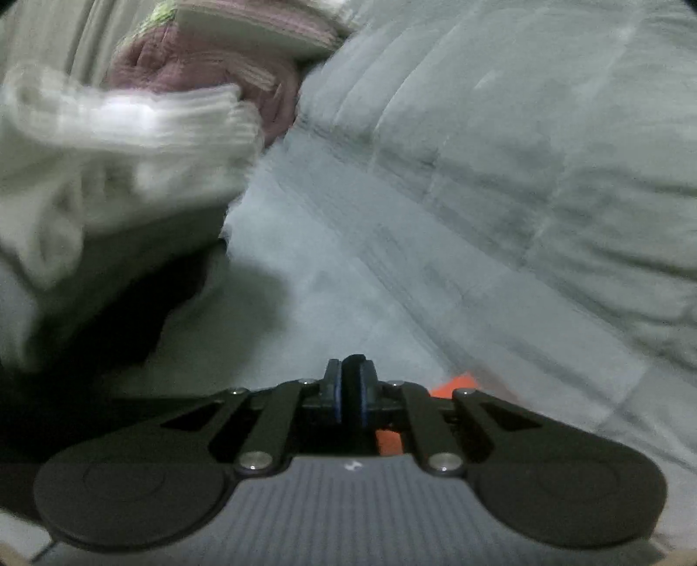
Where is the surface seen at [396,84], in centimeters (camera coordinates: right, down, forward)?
(7.0, -31.2, 41.6)

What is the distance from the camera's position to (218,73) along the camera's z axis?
0.565 m

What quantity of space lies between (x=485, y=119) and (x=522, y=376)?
0.250 m

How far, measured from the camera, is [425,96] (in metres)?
0.361

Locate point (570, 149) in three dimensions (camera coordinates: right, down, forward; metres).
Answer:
(0.182, -0.118, 0.206)

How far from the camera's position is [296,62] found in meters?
0.639

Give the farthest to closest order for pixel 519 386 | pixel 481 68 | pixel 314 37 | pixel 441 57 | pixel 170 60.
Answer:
pixel 314 37
pixel 170 60
pixel 441 57
pixel 481 68
pixel 519 386

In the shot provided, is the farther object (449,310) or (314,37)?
(314,37)

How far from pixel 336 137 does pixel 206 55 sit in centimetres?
40.0

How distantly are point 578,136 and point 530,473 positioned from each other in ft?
0.895

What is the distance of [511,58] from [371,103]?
0.777 ft

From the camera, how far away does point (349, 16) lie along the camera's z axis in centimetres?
66.3

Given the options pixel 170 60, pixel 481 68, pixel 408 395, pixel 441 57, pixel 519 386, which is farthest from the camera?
pixel 170 60

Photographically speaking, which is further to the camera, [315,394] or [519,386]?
[519,386]

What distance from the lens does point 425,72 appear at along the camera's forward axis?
0.373 metres

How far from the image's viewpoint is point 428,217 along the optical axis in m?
0.320

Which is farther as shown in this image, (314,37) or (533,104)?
(314,37)

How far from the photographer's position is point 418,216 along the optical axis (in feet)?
1.079

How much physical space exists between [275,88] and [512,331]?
2.340ft

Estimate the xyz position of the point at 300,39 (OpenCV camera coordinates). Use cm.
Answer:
(-11.2, -57.4, 57.6)

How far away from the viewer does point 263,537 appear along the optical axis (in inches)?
1.53

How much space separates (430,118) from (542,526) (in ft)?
1.309

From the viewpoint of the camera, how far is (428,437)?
67 millimetres
